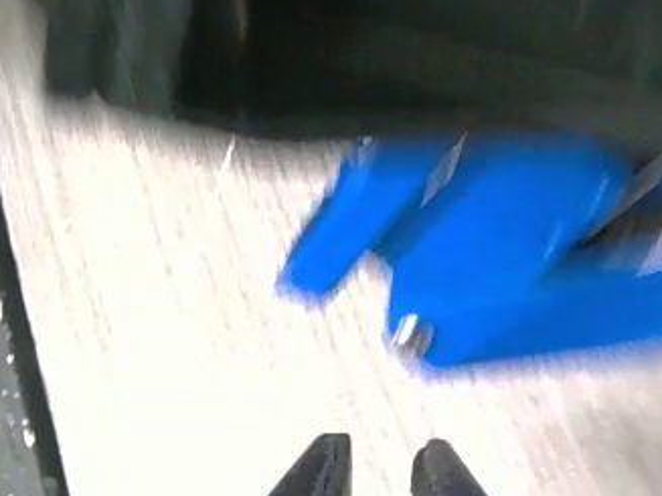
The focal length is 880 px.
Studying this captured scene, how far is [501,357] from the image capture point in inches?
5.18

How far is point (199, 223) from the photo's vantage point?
0.28 meters

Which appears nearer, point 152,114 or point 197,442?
point 152,114

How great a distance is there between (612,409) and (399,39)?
135 mm

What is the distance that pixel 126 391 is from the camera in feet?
0.95

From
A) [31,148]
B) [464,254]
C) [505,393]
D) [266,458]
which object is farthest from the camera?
[31,148]

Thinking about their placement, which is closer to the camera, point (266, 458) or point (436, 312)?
point (436, 312)

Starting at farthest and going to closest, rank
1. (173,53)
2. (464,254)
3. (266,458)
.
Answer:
(266,458) > (464,254) > (173,53)

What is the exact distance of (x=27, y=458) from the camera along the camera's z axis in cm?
31.8

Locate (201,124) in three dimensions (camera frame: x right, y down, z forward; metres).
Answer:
(-0.010, -0.009, 0.071)

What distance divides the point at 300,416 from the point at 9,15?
0.19m

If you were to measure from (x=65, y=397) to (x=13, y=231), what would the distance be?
0.240 feet

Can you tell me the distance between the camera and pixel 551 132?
0.280ft

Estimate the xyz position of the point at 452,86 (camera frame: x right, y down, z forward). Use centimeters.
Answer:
(1.1, -1.4, 7.8)

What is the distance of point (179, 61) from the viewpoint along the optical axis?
0.07 metres

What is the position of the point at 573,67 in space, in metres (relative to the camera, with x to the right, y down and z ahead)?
(0.022, -0.016, 0.081)

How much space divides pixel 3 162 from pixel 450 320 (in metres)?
0.27

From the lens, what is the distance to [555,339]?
0.408 ft

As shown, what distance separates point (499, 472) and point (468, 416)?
0.02 meters

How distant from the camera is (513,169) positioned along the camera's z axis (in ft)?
0.40

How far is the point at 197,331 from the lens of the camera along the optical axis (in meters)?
0.27

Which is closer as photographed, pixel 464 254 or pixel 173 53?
pixel 173 53

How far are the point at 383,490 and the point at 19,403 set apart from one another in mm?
166
